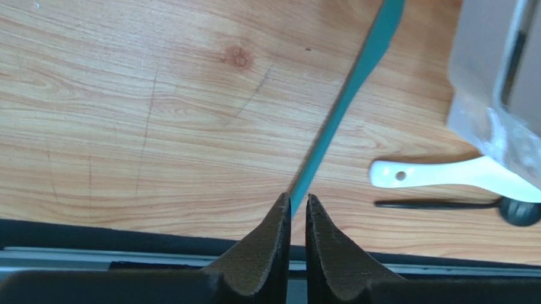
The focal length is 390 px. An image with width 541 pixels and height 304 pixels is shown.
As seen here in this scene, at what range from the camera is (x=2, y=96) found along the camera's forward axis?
20.1 cm

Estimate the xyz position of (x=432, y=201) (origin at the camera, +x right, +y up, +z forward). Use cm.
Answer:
(11.3, -3.5, 26.0)

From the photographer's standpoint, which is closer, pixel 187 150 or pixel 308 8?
pixel 308 8

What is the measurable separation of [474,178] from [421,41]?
101 millimetres

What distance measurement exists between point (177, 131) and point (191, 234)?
70 mm

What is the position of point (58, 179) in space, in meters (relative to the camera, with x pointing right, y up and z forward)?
(-0.117, -0.015, 0.222)

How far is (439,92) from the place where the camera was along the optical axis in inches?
9.03

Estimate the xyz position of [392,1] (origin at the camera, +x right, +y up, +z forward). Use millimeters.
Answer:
(66, 82, 204)

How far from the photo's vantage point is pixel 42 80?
0.201 meters

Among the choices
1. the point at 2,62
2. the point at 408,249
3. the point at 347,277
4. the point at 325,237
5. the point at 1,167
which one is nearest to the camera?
the point at 347,277

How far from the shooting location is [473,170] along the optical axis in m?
0.244

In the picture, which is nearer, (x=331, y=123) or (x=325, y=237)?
(x=325, y=237)

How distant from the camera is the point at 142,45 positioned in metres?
0.199

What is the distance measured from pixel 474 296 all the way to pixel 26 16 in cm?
21.8

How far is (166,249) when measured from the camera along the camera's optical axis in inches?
9.84

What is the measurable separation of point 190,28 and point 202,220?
0.378 ft

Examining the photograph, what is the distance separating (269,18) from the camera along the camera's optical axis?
201mm

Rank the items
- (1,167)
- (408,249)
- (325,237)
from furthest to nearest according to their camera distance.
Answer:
(408,249) > (1,167) > (325,237)

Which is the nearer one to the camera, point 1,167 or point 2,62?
point 2,62

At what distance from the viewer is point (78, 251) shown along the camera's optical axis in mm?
244

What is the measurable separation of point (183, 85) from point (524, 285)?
0.197 meters

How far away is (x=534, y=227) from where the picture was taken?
0.934 ft

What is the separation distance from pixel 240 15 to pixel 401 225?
0.177m
